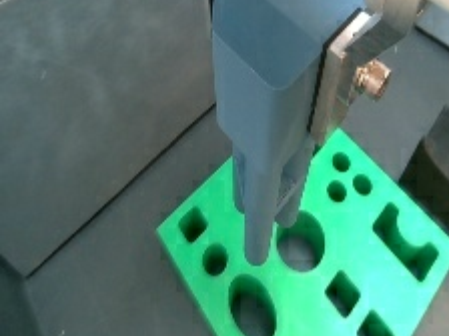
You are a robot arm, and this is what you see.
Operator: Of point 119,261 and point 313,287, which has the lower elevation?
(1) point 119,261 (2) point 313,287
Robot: 1
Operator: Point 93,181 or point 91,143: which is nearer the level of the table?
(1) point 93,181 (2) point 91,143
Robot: 1
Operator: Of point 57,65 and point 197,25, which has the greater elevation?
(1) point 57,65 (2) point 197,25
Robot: 1
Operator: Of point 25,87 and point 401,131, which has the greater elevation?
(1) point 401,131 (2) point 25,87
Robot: 2
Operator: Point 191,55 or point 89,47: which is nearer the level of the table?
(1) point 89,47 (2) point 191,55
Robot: 2
